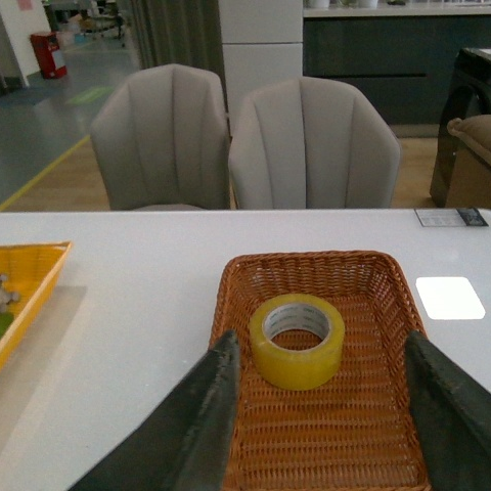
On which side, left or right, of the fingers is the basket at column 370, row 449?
right
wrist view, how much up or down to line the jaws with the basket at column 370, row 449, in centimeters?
down 31.0 cm
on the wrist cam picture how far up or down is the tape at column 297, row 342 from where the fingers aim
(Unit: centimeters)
down 29.6 cm
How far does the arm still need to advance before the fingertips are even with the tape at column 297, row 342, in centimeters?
31.9 cm
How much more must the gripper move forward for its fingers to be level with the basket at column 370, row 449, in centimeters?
17.8 cm
